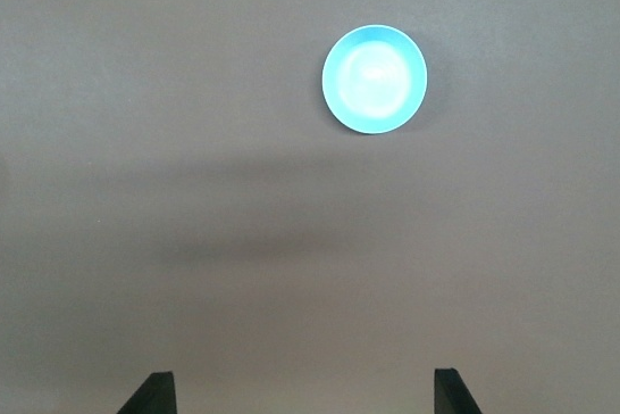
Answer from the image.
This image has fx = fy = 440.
> how do i move the hand so it points straight at the blue bowl located at x=374, y=79, left/right and up/down
Answer in cm. Number only. Count right and down as positive.
6.3, -18.4
> how much further forward from fingertips to the blue bowl located at x=374, y=79
Answer in cm. Number only.
39.9
